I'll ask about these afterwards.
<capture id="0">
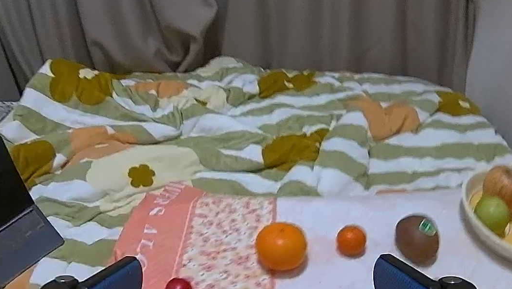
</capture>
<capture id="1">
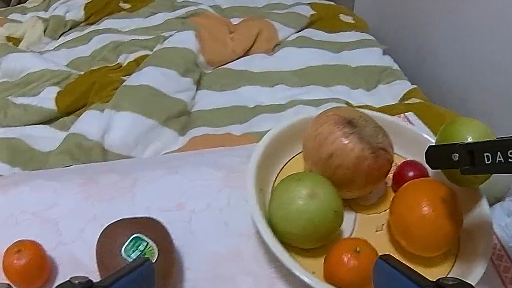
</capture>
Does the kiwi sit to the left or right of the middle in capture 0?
right

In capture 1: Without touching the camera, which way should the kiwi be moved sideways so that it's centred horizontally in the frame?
right

